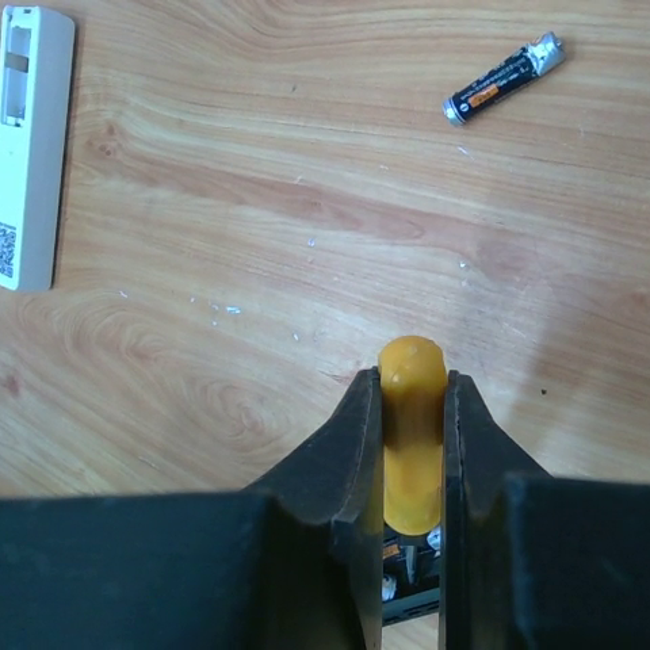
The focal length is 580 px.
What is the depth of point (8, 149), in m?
0.310
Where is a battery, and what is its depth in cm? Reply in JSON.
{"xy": [538, 57], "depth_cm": 18.4}
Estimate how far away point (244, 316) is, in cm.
26.2
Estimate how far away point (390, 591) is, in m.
0.221
